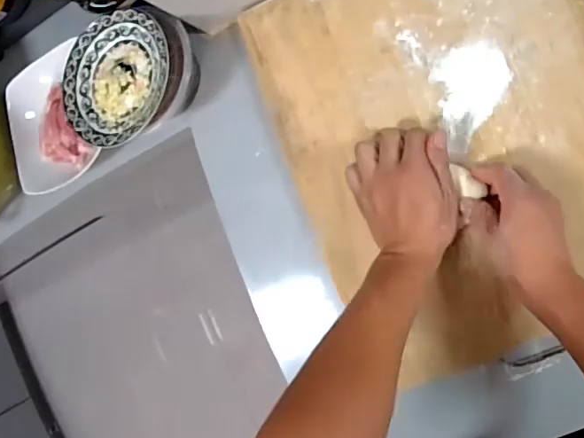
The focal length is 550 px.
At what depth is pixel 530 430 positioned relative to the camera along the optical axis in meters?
0.581

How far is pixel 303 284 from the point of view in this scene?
604 millimetres

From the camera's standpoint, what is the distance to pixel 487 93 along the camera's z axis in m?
0.513

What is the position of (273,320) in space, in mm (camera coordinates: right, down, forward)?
(-23, 114, 617)

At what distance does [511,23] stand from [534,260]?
25.3 cm

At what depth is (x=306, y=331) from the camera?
604mm

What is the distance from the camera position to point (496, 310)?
0.531 meters

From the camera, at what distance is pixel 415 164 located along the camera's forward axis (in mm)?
484

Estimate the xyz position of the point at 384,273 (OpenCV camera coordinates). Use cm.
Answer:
(8.2, 4.9, 47.6)

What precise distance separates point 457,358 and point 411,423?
97 mm

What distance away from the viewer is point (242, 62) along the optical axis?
60.6 cm

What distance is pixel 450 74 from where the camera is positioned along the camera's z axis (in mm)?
524

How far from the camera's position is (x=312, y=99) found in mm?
567

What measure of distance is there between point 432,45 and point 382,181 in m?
0.156

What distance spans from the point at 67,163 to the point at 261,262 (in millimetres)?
288

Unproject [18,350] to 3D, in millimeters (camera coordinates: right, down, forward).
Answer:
(-993, 418, 1705)
